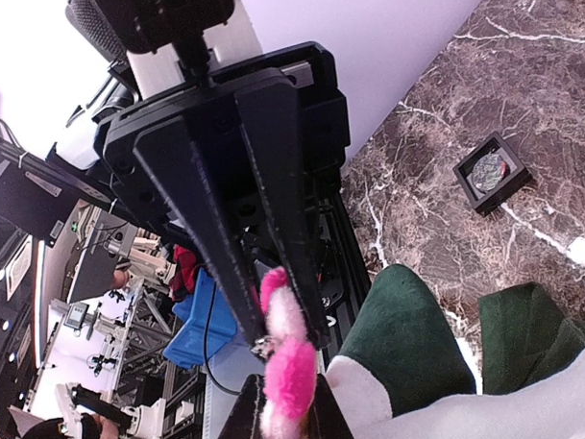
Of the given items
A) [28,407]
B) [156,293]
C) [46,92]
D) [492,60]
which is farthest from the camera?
[156,293]

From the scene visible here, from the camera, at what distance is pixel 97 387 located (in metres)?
2.673

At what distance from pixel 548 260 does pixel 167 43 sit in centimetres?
30.3

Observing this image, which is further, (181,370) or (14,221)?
(181,370)

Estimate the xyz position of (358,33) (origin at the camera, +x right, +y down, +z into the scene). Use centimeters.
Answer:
(11.1, -30.9, 48.0)

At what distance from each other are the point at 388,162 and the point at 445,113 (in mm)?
119

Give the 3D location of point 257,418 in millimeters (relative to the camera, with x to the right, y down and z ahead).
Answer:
(-8, 47, 67)

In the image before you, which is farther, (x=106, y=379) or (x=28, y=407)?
(x=106, y=379)

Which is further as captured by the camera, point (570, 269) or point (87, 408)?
point (87, 408)

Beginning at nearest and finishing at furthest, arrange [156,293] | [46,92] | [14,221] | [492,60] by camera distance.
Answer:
[492,60] → [46,92] → [14,221] → [156,293]

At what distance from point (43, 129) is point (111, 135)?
66.1 cm

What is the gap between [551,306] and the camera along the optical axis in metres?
0.196

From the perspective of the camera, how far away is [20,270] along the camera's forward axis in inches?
139.97

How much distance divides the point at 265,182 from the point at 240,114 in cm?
2.5

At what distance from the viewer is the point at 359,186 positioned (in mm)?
539

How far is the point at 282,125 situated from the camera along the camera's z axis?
9.8cm

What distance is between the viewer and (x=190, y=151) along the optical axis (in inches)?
3.72

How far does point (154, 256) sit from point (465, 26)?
130.2 cm

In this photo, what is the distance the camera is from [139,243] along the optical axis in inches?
49.03

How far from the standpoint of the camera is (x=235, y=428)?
0.063 meters

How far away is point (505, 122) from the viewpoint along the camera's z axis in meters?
0.316

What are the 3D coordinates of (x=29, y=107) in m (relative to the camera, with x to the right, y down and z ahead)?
(-0.551, -0.237, 0.509)

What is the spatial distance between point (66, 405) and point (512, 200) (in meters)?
1.002
